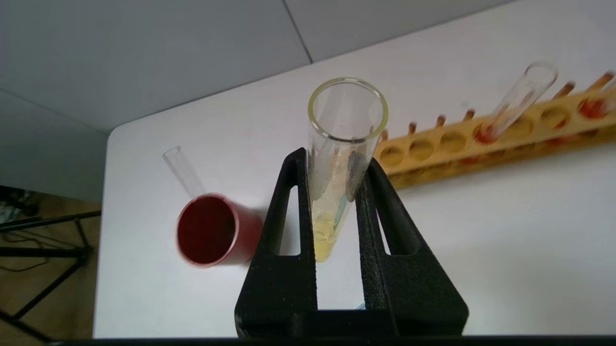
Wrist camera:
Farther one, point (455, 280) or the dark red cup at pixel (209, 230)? dark red cup at pixel (209, 230)
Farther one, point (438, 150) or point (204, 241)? point (204, 241)
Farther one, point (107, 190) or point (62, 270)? point (62, 270)
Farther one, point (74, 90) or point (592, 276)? point (74, 90)
